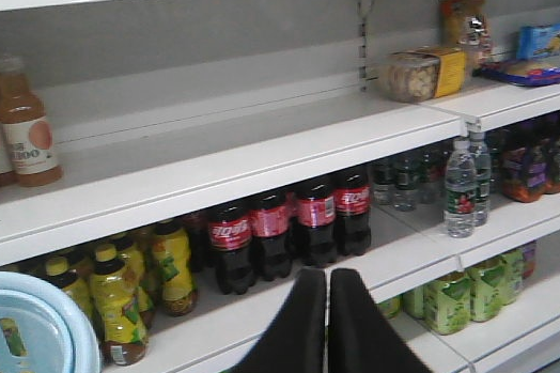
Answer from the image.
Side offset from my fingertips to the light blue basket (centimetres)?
left 12.7
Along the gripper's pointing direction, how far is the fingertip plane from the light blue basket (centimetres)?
11.1
